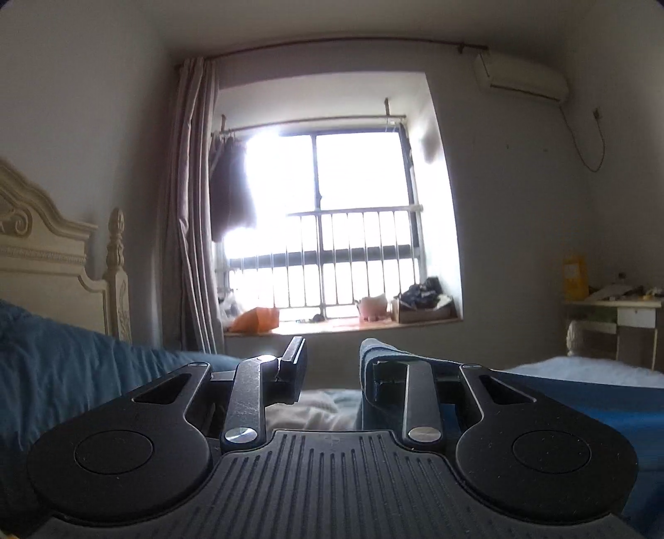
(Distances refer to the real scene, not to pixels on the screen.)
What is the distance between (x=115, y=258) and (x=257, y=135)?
1492mm

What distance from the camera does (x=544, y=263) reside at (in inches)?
63.62

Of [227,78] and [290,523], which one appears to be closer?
[290,523]

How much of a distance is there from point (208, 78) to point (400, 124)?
1.47 meters

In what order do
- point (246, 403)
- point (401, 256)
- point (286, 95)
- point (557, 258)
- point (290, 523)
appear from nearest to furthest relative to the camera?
1. point (290, 523)
2. point (246, 403)
3. point (557, 258)
4. point (286, 95)
5. point (401, 256)

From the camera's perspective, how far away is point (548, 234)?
1625 millimetres

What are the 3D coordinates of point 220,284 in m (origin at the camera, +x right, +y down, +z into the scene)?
(-0.914, 0.086, 2.413)

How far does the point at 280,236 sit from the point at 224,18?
5.692 ft

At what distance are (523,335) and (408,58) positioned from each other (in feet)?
6.36

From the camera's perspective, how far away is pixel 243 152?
2.02 meters

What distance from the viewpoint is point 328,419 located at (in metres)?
0.58

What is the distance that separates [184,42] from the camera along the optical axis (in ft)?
4.77

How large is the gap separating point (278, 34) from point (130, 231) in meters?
1.53

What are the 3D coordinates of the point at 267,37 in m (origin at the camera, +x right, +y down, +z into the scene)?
(-0.435, -1.564, 1.582)

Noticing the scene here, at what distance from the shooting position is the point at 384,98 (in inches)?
78.78

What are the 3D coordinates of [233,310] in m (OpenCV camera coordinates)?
(-0.677, 0.247, 2.009)

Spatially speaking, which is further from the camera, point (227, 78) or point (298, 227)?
point (298, 227)

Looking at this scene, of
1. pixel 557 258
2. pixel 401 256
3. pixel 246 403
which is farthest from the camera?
pixel 401 256

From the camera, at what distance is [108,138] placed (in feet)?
3.61

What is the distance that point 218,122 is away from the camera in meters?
2.07

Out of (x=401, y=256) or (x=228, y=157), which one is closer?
(x=228, y=157)

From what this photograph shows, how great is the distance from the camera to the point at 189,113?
153.0cm

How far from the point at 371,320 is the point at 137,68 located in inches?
85.84
